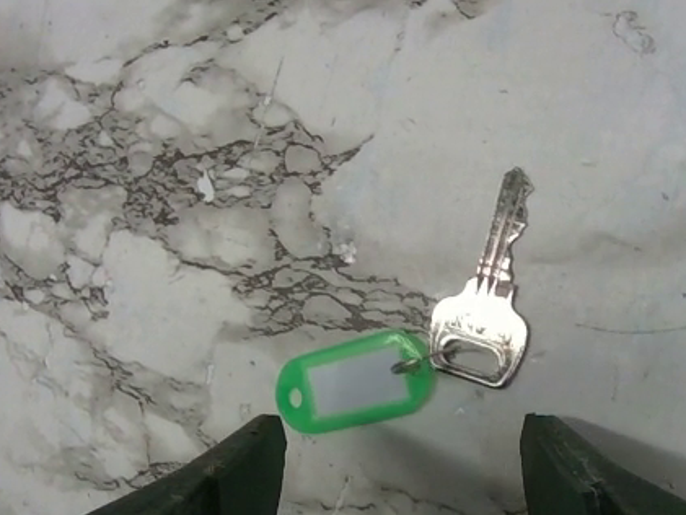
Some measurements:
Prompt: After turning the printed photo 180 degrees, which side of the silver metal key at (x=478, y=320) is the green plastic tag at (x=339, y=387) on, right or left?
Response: right

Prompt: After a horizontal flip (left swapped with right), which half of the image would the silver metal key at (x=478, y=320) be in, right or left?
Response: left

